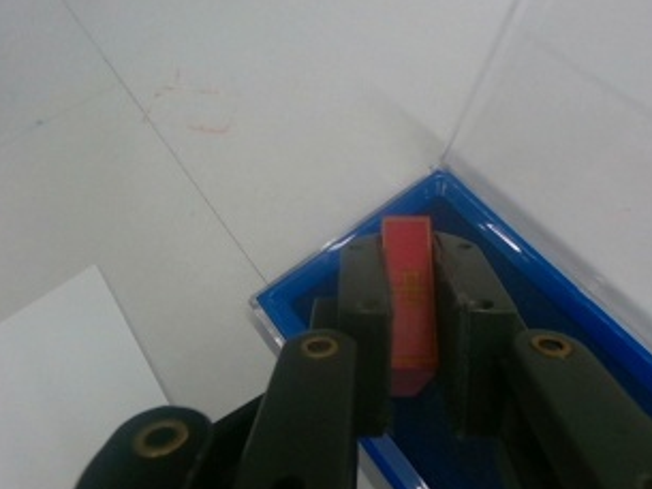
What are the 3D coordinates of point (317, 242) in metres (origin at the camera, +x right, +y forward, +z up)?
(-0.003, 0.181, 0.001)

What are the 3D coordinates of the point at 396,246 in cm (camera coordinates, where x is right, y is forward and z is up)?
(1.6, 10.6, 0.0)

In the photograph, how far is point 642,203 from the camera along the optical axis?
168 millimetres

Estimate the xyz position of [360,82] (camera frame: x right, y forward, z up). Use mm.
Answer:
(17, 218, 76)

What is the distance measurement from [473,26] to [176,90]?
15.0 centimetres

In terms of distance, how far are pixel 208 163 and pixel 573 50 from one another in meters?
0.177

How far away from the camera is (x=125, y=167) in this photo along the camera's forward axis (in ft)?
0.695

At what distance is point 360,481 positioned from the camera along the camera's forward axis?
0.138 meters

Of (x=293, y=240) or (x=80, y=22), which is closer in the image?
(x=293, y=240)

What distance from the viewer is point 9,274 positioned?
7.61 inches

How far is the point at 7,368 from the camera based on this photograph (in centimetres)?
17.3

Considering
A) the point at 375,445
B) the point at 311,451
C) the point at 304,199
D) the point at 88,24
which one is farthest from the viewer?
the point at 88,24

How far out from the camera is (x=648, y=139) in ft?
0.594

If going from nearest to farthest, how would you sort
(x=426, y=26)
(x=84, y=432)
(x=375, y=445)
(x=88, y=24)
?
(x=375, y=445), (x=84, y=432), (x=426, y=26), (x=88, y=24)

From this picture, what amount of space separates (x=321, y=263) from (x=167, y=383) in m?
0.067

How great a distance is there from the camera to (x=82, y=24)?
0.265m

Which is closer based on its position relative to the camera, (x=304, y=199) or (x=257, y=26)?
(x=304, y=199)

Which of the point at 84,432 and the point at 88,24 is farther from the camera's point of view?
the point at 88,24

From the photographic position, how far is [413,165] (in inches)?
7.55

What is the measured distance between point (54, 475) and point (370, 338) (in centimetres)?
13.3

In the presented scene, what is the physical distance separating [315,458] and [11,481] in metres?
0.151

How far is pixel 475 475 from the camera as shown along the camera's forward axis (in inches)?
4.78

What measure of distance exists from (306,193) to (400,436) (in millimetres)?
102
